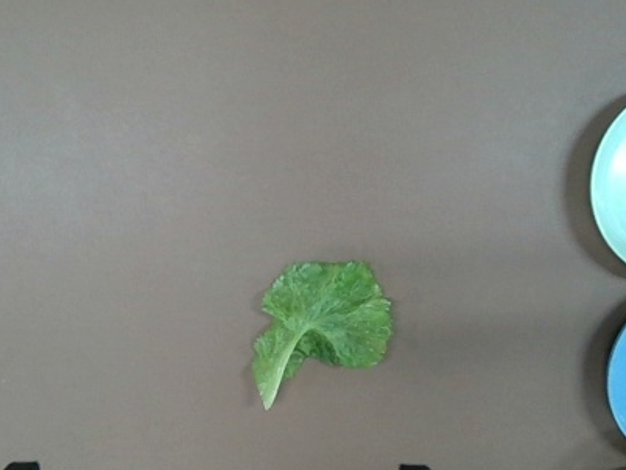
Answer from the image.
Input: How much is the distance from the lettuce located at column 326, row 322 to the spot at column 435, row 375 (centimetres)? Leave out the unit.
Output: 13.4
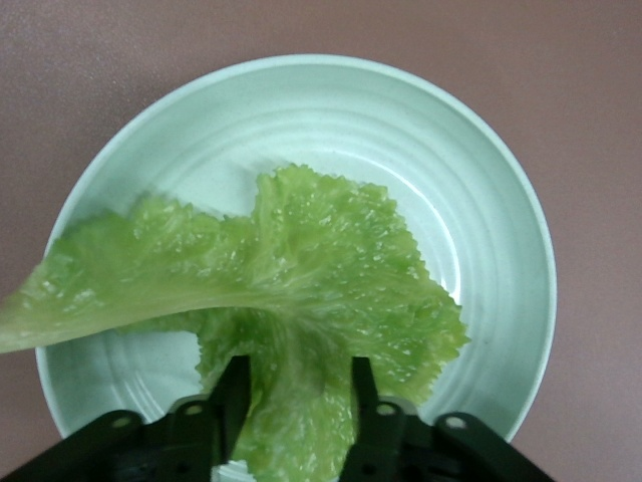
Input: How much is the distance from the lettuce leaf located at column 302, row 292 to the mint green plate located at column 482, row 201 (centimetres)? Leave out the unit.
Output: 8.6
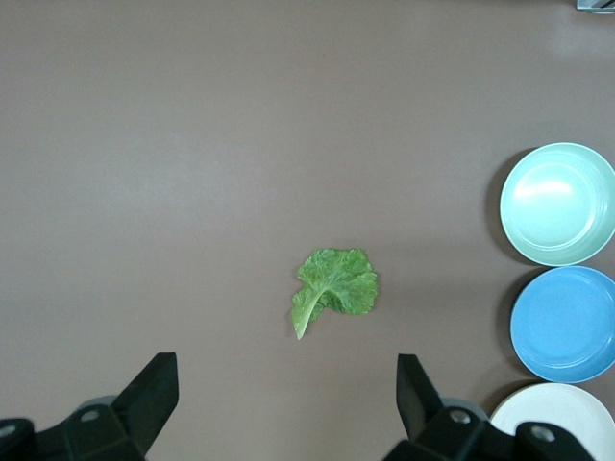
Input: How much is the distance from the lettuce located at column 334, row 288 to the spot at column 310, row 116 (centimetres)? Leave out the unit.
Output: 28.2
